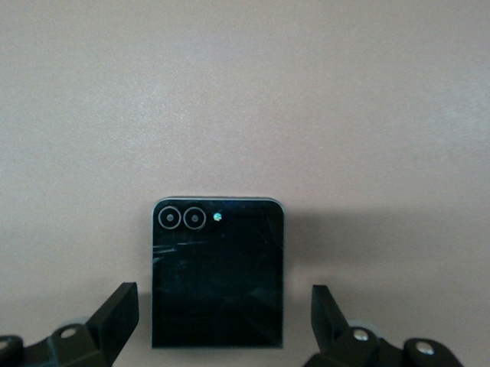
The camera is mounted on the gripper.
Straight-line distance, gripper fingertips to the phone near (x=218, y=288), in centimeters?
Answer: 0.5cm
